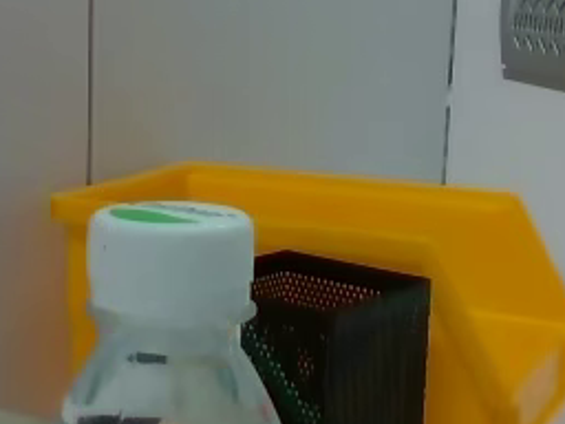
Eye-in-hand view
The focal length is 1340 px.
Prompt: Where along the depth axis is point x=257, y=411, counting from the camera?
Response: 10.3 in.

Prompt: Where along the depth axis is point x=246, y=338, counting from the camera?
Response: 19.4 in.

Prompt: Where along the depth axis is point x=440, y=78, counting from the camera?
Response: 39.2 in.

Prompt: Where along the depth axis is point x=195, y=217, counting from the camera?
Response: 9.9 in.

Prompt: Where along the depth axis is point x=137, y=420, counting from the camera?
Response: 9.7 in.

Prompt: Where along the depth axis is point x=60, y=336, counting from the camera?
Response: 26.5 in.

